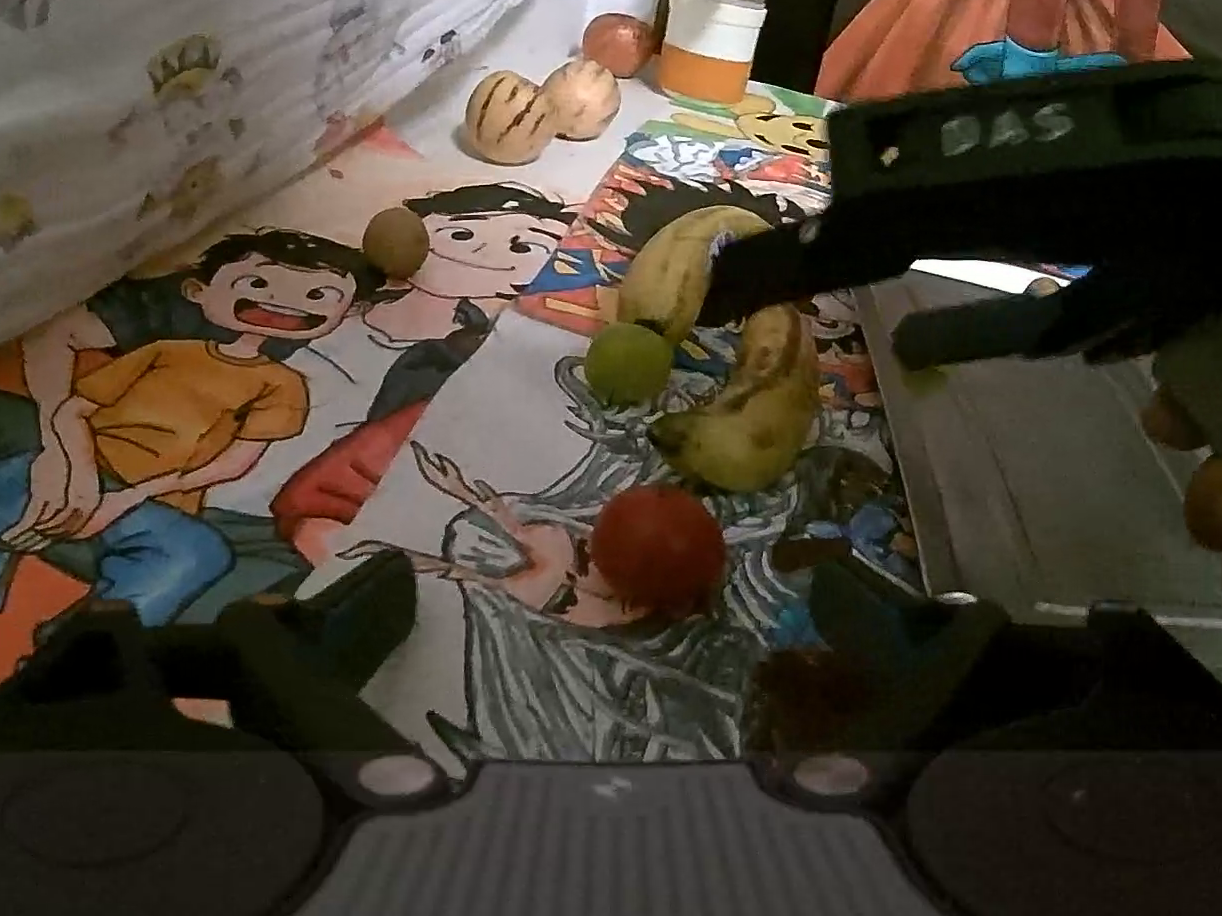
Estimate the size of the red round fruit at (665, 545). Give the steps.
Actual span ~ 2.9 cm
Edges: (619, 594), (703, 505)
Apparent span = sqrt((703 - 619)**2 + (594 - 505)**2) = 122 px
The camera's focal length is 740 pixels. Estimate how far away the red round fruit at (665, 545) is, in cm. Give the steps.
Distance = focal length * actual span / apparent span = 740 * 2.9 / 122 = 17.6 cm
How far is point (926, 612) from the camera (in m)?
0.103
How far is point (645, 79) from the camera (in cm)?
64.4
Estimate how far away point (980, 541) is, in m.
0.213
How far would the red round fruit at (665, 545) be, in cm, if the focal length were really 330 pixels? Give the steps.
Distance = focal length * actual span / apparent span = 330 * 2.9 / 122 = 7.8 cm
